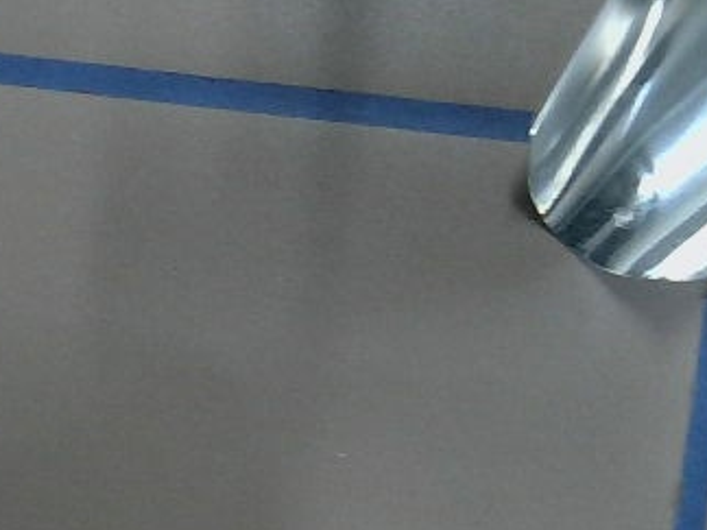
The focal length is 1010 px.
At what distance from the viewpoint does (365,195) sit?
329 mm

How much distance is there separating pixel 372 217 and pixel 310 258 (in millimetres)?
24

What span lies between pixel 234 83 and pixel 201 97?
0.01m

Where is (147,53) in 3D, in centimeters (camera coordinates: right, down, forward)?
(-6.7, -6.8, 33.1)

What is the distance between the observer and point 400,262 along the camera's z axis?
12.91 inches

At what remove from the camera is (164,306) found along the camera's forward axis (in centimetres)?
32.5

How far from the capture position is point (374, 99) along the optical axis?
1.088 ft

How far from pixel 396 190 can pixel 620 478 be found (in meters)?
0.12

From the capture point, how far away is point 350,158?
330 millimetres

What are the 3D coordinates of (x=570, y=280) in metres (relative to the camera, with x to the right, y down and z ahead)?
(0.069, 0.005, 0.329)

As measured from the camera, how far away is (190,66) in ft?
1.09

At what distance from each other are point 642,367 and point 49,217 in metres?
0.20

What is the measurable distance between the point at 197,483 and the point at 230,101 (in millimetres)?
124

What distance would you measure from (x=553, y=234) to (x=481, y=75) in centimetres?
5.6

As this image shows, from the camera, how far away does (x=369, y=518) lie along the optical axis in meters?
0.32

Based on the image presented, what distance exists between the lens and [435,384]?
32.5 centimetres

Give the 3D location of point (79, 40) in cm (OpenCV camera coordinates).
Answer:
(-8.9, -7.3, 33.1)

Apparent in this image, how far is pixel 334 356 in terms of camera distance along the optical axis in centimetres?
32.5
